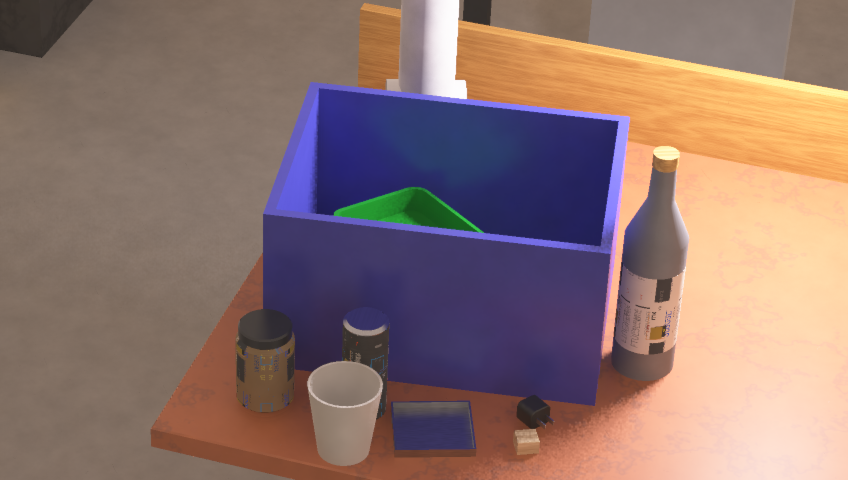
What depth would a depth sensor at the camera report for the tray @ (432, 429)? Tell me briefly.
273 cm from the camera.
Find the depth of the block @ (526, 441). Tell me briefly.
About 270 cm from the camera.
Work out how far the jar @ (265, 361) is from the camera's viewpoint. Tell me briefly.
Around 270 cm.
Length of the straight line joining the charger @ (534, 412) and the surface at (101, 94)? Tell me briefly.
About 226 cm, straight-line.
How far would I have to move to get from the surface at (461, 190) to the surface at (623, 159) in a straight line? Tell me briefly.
Around 25 cm.
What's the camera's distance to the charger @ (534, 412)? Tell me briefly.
Roughly 273 cm from the viewpoint.
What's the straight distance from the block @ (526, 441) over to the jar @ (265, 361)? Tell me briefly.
approx 31 cm
